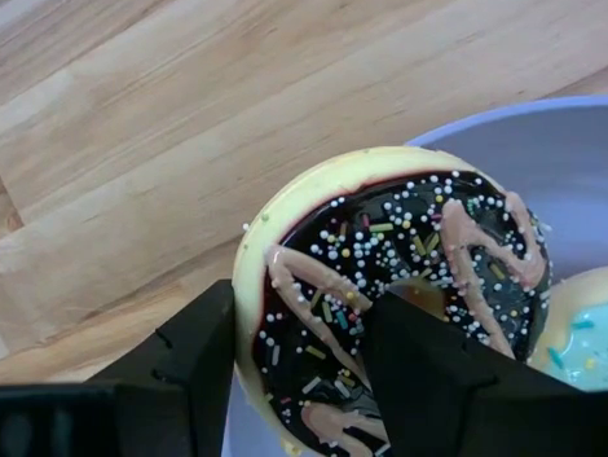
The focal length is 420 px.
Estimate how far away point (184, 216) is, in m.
0.15
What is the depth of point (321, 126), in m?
0.14
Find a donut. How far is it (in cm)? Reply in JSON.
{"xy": [393, 218], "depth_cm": 8.7}
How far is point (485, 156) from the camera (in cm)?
12.0
